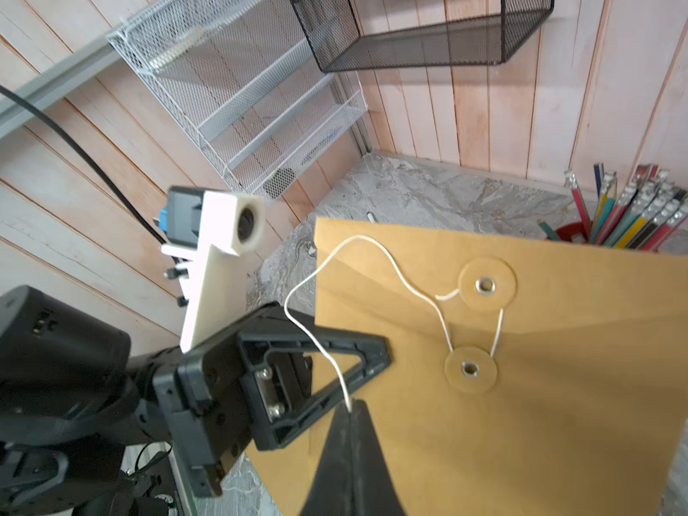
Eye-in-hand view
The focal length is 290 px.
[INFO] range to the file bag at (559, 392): 4.9 in
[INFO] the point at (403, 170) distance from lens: 26.7 in
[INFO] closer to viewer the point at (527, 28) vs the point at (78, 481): the point at (78, 481)
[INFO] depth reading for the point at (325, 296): 6.1 in
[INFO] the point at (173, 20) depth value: 16.6 in
